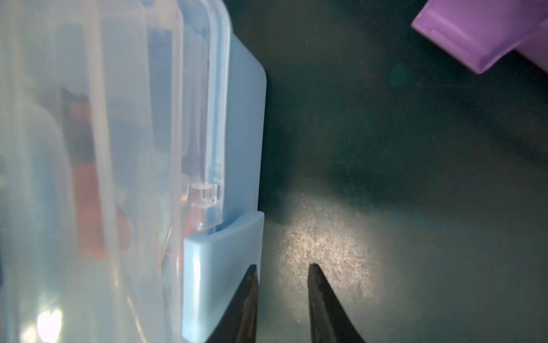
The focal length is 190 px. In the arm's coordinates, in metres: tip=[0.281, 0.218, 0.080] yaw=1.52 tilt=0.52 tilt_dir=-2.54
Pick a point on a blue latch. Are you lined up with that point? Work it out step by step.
Blue latch: pixel (219, 267)
Where the gripper would land: (304, 229)
Error right in the picture ≈ -0.023 m
Error up in the picture ≈ 0.010 m, after correcting for the viewing angle (in raw pixels, the point is below the landing spot)
Picture right, in the arm's axes = (cos(yaw), sin(yaw)) = (cos(1.52), sin(1.52)) = (0.051, 0.999)
Picture up, in the arm's axes = (-sin(yaw), cos(yaw)) = (-0.999, 0.051)
Move = error right · picture right + error up · picture up = -0.023 · (0.051, 0.999) + 0.010 · (-0.999, 0.051) = (-0.011, -0.022) m
Target = tip + move = (0.281, 0.218) + (-0.011, -0.022) = (0.270, 0.196) m
Distance to move = √((-0.011)² + (-0.022)²) = 0.025 m
Lined up (within 0.02 m)? 0.025 ≥ 0.02, so no
